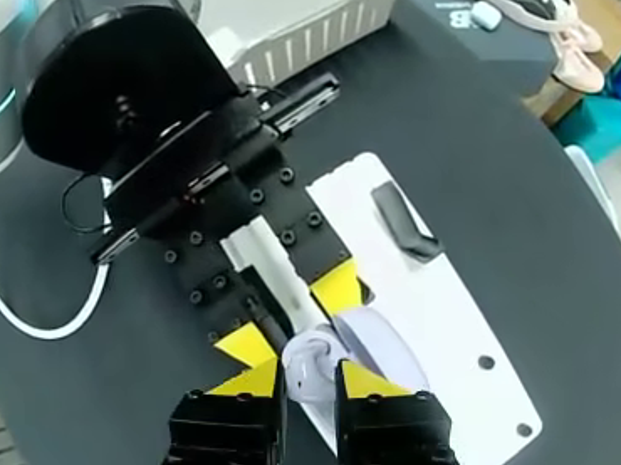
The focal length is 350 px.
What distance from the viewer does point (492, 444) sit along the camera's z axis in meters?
0.233

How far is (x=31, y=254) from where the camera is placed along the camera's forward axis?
11.87 inches

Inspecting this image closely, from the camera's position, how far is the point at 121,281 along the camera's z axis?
28.9 centimetres

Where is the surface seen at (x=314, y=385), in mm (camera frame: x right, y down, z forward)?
(1, 50, 109)

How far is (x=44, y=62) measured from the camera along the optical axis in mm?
68

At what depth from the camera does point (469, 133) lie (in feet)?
0.984

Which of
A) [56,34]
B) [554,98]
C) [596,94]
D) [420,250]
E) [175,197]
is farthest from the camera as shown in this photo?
[596,94]

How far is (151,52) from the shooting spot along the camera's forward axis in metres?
0.089

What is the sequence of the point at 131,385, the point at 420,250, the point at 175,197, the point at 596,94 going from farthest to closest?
the point at 596,94
the point at 131,385
the point at 420,250
the point at 175,197

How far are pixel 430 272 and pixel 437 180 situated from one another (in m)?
0.082

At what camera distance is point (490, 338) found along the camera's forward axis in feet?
0.828

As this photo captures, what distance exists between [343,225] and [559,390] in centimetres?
25.6

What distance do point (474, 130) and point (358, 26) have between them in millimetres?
152

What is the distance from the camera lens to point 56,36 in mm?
67

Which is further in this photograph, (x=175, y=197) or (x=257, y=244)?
(x=257, y=244)

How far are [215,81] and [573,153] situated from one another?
1.124 metres

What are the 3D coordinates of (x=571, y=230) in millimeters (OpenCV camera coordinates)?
(251, -1, 274)

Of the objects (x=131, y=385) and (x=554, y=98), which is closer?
(x=131, y=385)

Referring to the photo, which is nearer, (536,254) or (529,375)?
(529,375)

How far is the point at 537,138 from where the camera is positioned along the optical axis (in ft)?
0.970

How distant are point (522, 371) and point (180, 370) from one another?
0.295 m

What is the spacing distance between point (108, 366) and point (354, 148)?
30.2cm

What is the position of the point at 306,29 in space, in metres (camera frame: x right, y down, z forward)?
(-0.004, -0.172, 0.264)
